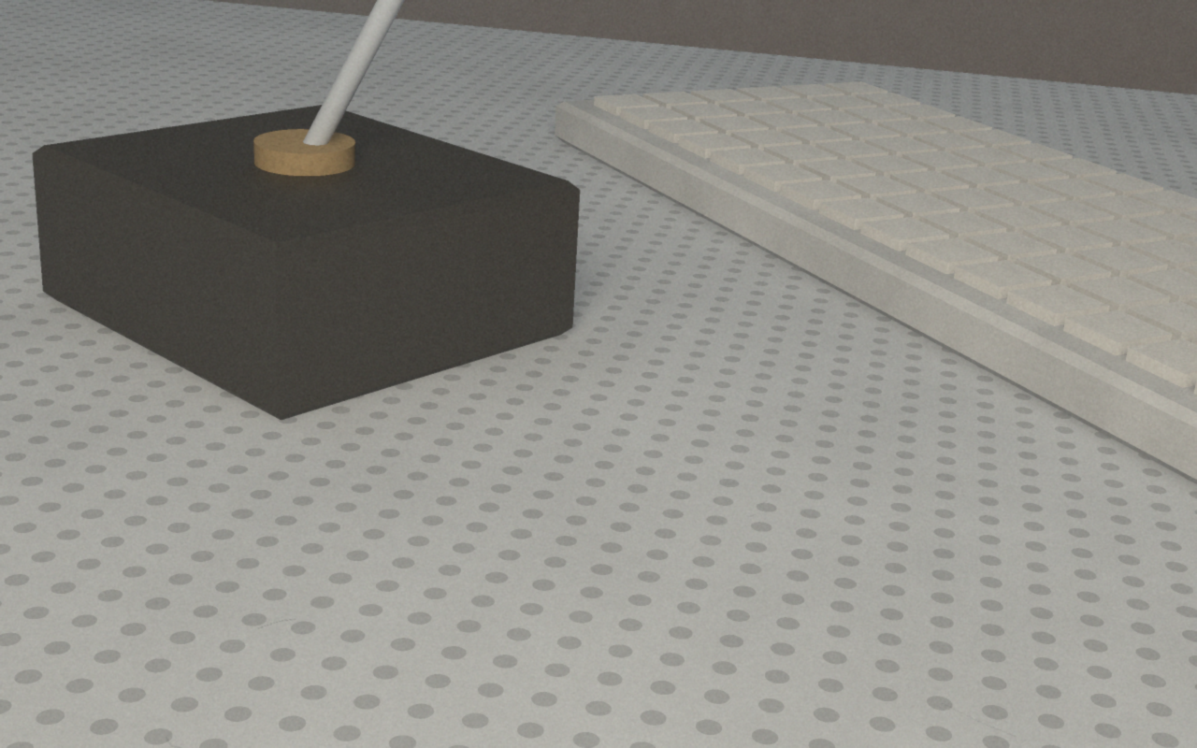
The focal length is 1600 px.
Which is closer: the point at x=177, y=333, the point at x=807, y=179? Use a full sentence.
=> Looking at the point at x=177, y=333 and the point at x=807, y=179, the camera sits closer to the point at x=177, y=333.
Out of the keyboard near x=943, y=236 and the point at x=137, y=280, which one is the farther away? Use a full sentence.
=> In terms of distance to the camera, between the keyboard near x=943, y=236 and the point at x=137, y=280 the larger belongs to the keyboard near x=943, y=236.
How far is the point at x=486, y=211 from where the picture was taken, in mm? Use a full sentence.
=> By my estimate, the point at x=486, y=211 is 342 mm from the camera.
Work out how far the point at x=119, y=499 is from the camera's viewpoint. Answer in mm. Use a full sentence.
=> The camera sees the point at x=119, y=499 at a depth of 285 mm.
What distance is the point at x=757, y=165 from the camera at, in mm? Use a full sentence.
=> The point at x=757, y=165 has a depth from the camera of 468 mm.
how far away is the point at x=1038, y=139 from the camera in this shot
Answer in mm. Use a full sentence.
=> The range from the camera to the point at x=1038, y=139 is 593 mm.
